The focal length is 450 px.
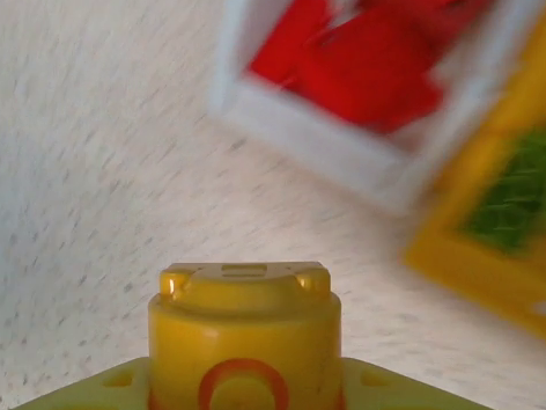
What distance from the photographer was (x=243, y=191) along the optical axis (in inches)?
10.38

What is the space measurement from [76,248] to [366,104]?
0.181m

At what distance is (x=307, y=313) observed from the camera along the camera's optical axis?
7.6cm

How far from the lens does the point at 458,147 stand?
192 mm

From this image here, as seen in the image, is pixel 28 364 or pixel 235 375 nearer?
pixel 235 375

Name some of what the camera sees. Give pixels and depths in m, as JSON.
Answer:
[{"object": "round yellow lego", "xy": [245, 379], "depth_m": 0.068}]

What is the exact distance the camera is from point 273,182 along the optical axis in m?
0.264

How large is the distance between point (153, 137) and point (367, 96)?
0.418 ft

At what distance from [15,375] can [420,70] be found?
279 millimetres

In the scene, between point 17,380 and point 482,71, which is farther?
point 17,380

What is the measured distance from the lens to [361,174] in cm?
21.9

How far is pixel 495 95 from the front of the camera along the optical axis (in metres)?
0.191

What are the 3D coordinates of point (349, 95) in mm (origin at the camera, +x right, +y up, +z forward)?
(39, 56, 237)

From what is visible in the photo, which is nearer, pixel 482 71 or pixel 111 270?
pixel 482 71

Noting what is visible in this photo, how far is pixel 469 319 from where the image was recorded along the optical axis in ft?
0.798

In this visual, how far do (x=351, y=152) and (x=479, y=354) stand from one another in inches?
4.93

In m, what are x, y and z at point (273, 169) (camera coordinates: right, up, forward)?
(0.000, 0.020, 0.266)

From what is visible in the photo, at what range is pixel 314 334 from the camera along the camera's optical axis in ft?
0.242
